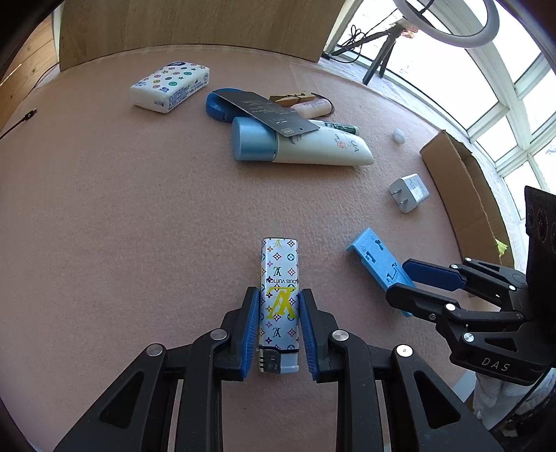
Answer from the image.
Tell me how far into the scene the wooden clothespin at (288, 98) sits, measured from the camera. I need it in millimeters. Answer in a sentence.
In camera coordinates, the wooden clothespin at (288, 98) has a depth of 203 mm.

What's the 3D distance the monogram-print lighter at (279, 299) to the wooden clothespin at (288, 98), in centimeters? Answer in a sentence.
distance from the monogram-print lighter at (279, 299) to the wooden clothespin at (288, 98) is roughly 20.8 cm

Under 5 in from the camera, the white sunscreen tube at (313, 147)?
Nope

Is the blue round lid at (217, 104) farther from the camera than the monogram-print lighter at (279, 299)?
Yep

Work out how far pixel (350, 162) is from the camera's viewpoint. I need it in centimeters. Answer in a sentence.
Measured from the camera, pixel (350, 162) is 18.5 cm away.

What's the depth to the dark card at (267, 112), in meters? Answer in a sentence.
The camera sees the dark card at (267, 112) at a depth of 0.160 m.

